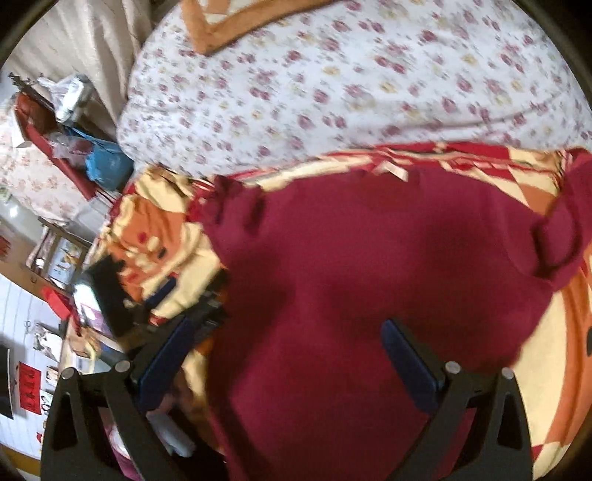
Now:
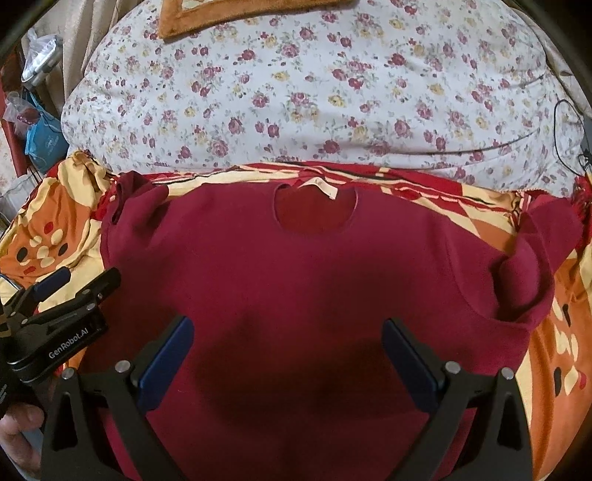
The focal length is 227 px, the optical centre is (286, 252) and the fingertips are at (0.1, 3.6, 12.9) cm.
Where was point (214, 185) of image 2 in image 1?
[303, 179]
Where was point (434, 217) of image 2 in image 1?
[485, 188]
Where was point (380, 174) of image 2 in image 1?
[439, 150]
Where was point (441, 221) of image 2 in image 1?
[491, 191]
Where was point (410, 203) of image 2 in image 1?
[465, 176]
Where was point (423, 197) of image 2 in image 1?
[476, 168]
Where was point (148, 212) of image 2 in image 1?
[249, 209]
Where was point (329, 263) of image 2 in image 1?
[406, 235]
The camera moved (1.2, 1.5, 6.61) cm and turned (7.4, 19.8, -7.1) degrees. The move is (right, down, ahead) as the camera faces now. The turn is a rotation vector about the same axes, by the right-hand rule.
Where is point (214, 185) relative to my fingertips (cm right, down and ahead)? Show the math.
Match in image 1: (303, 179)
Lens distortion: small
Without the rotation = (303, 179) rotated by (-7.4, -19.8, 7.1) degrees = (231, 207)
Shift in y = 207 - 185 = 22 px
Pixels from centre = 207 - 252 = -45 px
Depth = (focal length * move down - pixels from centre * move ahead) / shift = (227 * 1.5 - (-45) * 6.61) / 22 = (340.5 - (-297.45)) / 22 = 637.95 / 22 = 29.0 cm
Right of the camera: about -9.7 cm
Down from the camera: about -9.1 cm
From the fingertips = (right, down, depth) - fingertips = (-9.7, -9.1, 29.0) - (0.1, 3.6, 12.9) = (-9.8, -12.7, 16.1) cm
Between the fingers? no
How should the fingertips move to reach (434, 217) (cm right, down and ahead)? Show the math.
Match in image 1: (485, 188)
Lens distortion: too large to triangulate
Depth: about 21.2 cm
Right of the camera: about 16.5 cm
Down from the camera: about -4.0 cm
From the fingertips = (right, down, depth) - fingertips = (16.5, -4.0, 21.2) - (0.1, 3.6, 12.9) = (16.4, -7.6, 8.3) cm
Between the fingers? no
